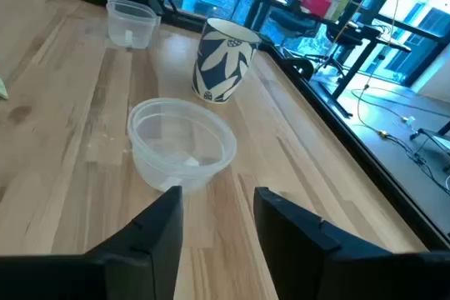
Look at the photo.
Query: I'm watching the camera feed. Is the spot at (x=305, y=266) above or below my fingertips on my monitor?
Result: below
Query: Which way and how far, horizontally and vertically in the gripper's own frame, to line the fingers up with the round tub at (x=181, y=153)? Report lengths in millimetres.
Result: left: 26 mm, then down: 58 mm
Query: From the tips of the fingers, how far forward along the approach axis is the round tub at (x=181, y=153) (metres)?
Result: 0.197 m
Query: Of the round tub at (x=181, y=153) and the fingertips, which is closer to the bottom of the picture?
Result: the fingertips
